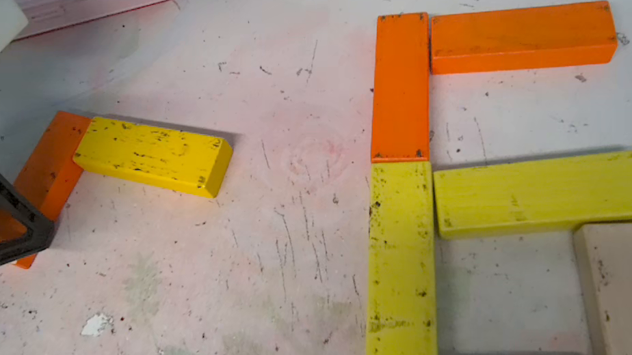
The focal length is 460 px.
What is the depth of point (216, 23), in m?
0.31
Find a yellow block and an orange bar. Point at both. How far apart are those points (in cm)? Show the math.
Yellow block: pixel (545, 194), depth: about 20.6 cm
Orange bar: pixel (399, 134), depth: about 23.3 cm
Gap across the image: about 6.6 cm
Depth gap = 23.3 - 20.6 = 2.7 cm
Total distance = sqrt(gap across the image^2 + depth gap^2) = sqrt(6.6^2 + 2.7^2) = 7.1 cm
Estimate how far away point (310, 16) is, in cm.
29.8
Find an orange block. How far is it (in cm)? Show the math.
Position in the image: (554, 35)
Edges: (520, 9), (525, 68)
Apparent size = sqrt((525 - 520)^2 + (68 - 9)^2) = 59 px
Actual size: about 3.1 cm
Distance = focal length * actual size / apparent size = 460 * 3.1 / 59 = 24.2 cm
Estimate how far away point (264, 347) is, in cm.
21.7
